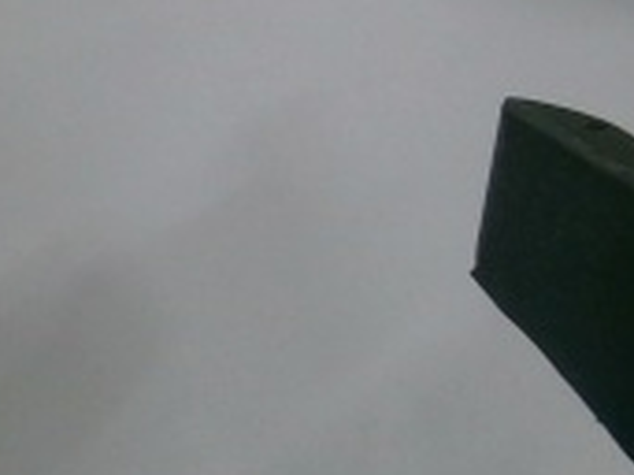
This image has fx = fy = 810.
Q1. Say which is more distant from the camera: the spot at <305, 358> or the spot at <520, 24>. Reply in plain English.
A1. Given the spot at <305, 358> and the spot at <520, 24>, the farther one from the lens is the spot at <520, 24>.

Q2. What distance is the spot at <621, 131> from the camera at, in cm? Reply in plain English.
A2. The spot at <621, 131> sits 10.0 centimeters from the camera.

Q3. Report the depth value at the spot at <90, 176>. Answer in cm. Reply in plain English.
A3. Judging by eye, the spot at <90, 176> is 14.7 centimeters from the camera.

Q4. Between the spot at <354, 217> and the spot at <242, 395>, which is nearer the lens? Reply in plain English.
A4. Out of the spot at <242, 395> and the spot at <354, 217>, closest to the camera is the spot at <242, 395>.

Q5. How far is the spot at <450, 346> from where the picture was taken, in cm? Reply in plain English.
A5. From the viewpoint of this photo, the spot at <450, 346> is 15.8 centimeters away.

Q6. Please give distance of the spot at <450, 346> from the spot at <354, 217>. Answer in cm. Reply in plain English.
A6. The spot at <354, 217> lies at a distance from the spot at <450, 346> of about 3.0 centimeters.

